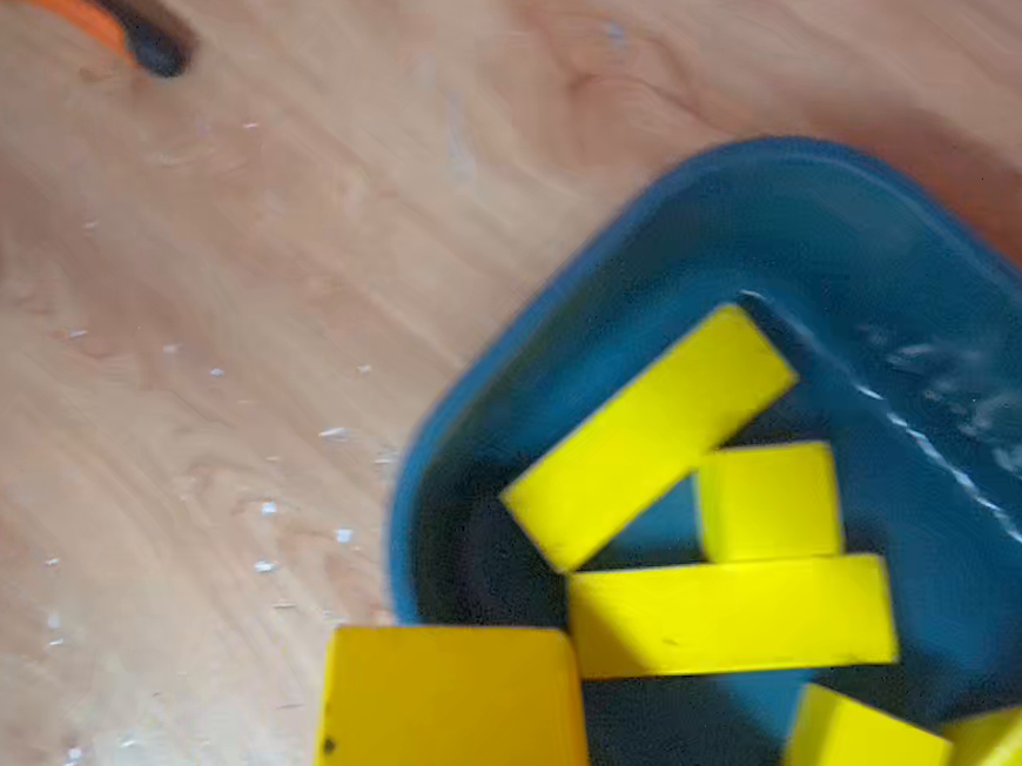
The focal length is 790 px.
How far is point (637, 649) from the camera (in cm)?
23.1
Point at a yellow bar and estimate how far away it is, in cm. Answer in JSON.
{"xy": [798, 613], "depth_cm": 22.5}
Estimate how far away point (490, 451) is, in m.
0.254
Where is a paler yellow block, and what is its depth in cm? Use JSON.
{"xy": [704, 388], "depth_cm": 23.8}
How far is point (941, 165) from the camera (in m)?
0.261
